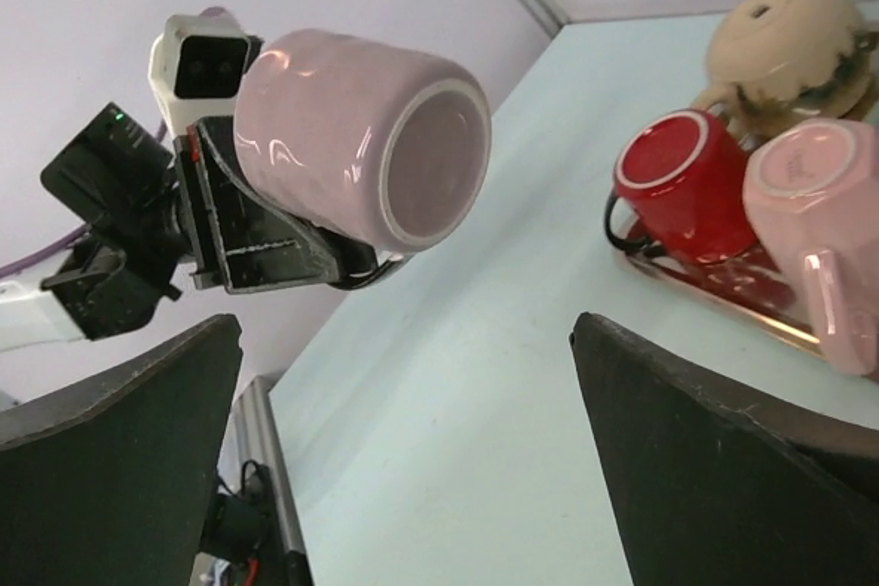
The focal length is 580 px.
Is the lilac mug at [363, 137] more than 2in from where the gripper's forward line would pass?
Nope
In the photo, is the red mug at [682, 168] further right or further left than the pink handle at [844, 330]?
Left
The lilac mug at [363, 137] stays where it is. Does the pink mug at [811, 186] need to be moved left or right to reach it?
Left
